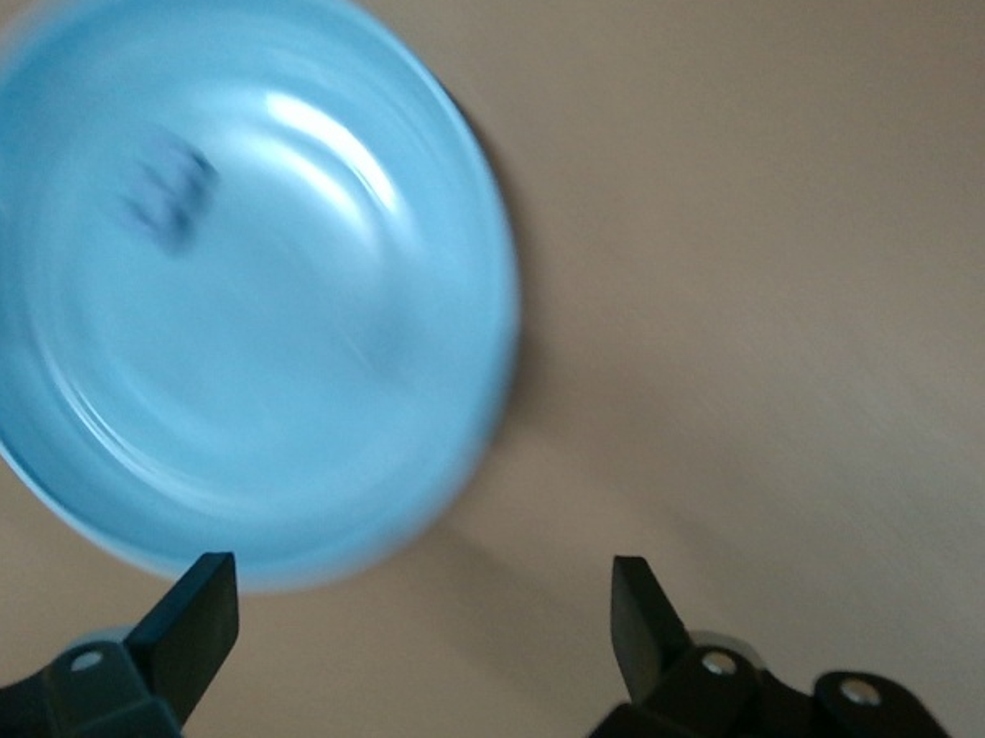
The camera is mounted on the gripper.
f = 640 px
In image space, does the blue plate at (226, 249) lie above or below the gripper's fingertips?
Above

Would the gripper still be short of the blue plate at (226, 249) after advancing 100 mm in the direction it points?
Nope

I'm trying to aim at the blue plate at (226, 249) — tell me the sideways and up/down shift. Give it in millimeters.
73 mm to the left, then 92 mm up

